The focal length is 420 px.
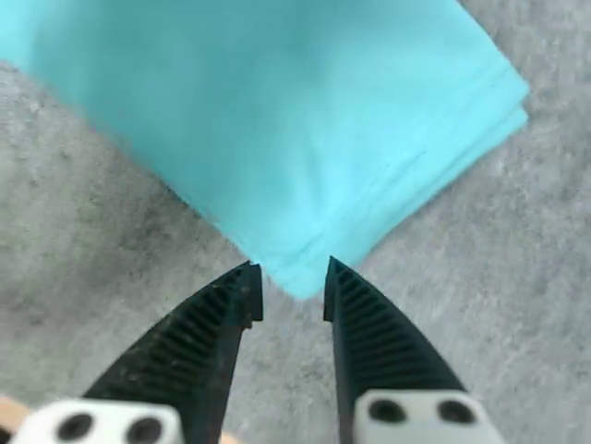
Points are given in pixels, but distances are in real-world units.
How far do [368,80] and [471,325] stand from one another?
137mm

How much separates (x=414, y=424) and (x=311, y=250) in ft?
0.439

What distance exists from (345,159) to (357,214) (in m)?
0.027

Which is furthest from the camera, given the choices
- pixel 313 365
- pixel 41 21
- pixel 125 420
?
pixel 313 365

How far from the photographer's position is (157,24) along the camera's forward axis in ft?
0.571

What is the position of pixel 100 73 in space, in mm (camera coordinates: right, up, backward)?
(-81, 61, -180)

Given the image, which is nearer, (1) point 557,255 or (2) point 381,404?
(2) point 381,404

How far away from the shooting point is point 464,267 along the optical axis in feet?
0.688

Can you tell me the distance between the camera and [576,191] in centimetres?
19.7

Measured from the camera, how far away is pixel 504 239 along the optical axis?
0.205 metres

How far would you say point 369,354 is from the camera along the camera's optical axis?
0.308 ft

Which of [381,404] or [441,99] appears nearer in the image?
[381,404]

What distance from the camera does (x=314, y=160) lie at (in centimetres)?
19.1

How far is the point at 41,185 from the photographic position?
0.197 meters

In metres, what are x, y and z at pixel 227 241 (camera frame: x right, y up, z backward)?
(-0.030, -0.013, -0.206)

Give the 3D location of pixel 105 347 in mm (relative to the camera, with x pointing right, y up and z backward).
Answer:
(-98, -70, -226)

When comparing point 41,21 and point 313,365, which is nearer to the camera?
point 41,21

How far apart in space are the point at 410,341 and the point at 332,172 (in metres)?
0.108

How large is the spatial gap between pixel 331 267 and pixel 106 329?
14.6 centimetres

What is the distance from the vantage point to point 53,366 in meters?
0.230

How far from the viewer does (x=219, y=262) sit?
20.9 centimetres

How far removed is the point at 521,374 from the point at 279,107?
19.4 centimetres

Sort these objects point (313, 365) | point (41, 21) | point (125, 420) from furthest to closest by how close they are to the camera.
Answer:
point (313, 365) > point (41, 21) > point (125, 420)
